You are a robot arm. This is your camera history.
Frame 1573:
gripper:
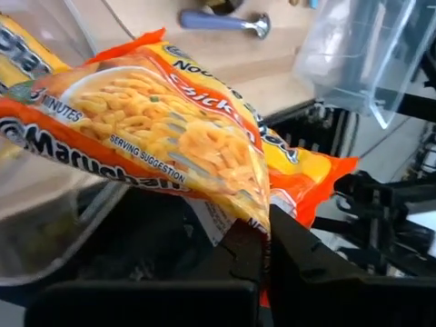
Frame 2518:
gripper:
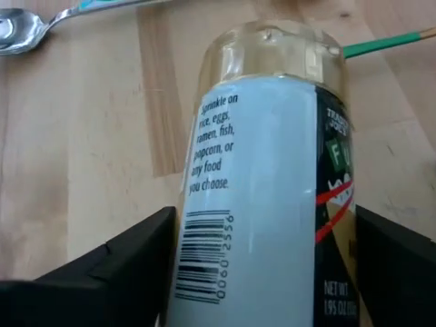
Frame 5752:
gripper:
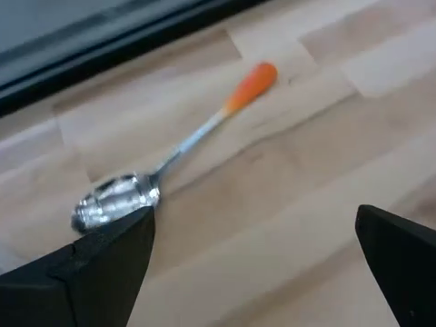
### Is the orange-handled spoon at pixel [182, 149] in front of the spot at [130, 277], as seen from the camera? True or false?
False

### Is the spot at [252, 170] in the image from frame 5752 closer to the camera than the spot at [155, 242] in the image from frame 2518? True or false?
False

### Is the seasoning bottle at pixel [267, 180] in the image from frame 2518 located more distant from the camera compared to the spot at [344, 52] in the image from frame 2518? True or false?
False

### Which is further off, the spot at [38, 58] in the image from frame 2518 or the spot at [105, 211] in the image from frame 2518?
The spot at [38, 58] in the image from frame 2518

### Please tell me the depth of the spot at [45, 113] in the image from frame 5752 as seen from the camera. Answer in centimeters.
24.5 centimeters

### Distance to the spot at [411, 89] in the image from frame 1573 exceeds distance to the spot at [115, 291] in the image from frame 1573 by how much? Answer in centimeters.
56.3 centimeters

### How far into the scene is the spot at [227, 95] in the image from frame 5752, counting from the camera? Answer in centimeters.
25.2 centimeters

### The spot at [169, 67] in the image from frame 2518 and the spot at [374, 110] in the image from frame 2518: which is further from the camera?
The spot at [169, 67] in the image from frame 2518

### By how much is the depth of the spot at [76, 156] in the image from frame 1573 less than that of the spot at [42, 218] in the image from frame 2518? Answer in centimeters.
6.2 centimeters

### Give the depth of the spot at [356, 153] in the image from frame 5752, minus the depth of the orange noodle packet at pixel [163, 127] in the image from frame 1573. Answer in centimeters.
13.7 centimeters

